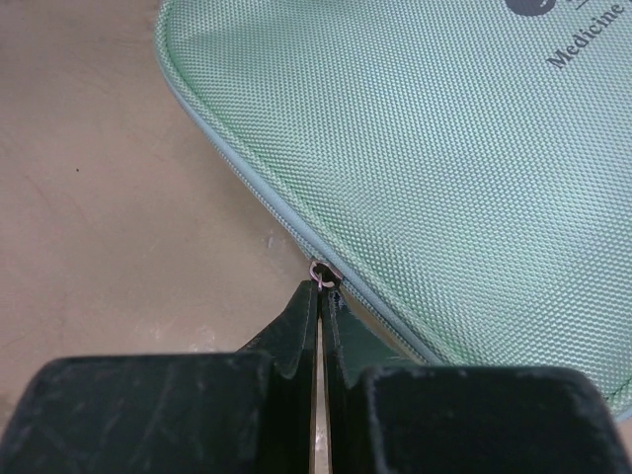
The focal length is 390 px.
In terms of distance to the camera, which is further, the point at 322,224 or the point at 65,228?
the point at 65,228

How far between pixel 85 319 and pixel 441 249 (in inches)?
8.40

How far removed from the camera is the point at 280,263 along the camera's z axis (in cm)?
22.8

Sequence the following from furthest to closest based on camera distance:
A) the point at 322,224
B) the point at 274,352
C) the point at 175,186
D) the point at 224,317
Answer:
the point at 175,186
the point at 224,317
the point at 322,224
the point at 274,352

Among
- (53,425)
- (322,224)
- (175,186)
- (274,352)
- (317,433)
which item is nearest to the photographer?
(53,425)

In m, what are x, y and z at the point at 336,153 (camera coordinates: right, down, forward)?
(0.005, -0.033, 0.145)

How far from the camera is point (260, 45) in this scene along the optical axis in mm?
159

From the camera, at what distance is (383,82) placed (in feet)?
0.510

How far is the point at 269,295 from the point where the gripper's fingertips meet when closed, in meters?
0.082

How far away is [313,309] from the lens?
0.111 metres

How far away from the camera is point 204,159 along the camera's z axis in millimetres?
250

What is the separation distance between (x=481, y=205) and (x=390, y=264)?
0.138 feet

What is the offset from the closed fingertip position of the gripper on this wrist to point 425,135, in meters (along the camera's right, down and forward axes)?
(0.041, -0.059, 0.001)

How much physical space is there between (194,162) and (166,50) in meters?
0.103

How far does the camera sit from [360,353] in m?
0.080

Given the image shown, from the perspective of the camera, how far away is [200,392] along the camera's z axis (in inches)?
1.26

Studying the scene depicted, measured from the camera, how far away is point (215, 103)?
14.8cm

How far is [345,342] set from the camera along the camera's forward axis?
0.086 metres

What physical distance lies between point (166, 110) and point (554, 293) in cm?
25.2

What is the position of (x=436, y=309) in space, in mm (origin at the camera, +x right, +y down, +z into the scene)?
(39, 23, 133)

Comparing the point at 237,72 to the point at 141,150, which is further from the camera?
the point at 141,150

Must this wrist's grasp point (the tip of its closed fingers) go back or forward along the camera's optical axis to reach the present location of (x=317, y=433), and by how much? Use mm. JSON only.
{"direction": "back", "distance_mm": 34}

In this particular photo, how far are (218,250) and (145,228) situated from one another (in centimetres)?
5.1

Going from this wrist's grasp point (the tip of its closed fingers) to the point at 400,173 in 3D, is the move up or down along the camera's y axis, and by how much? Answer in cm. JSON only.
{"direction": "up", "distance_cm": 4.4}

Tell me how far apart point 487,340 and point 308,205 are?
0.253ft

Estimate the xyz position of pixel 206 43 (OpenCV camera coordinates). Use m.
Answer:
(-0.048, -0.082, 0.158)

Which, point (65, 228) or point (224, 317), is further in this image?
point (65, 228)
